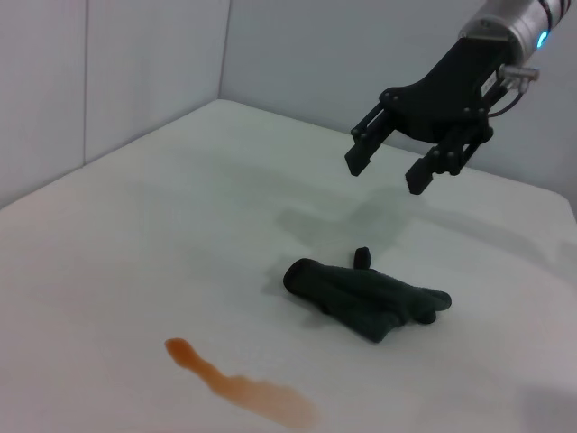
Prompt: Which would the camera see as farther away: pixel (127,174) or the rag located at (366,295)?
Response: pixel (127,174)

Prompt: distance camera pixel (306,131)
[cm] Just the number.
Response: 90.8

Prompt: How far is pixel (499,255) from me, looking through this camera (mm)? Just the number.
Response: 656

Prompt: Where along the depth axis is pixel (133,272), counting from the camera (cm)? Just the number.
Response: 49.1

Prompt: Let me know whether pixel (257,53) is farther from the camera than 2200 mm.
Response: no

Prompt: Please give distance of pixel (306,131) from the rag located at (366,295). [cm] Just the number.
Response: 47.2

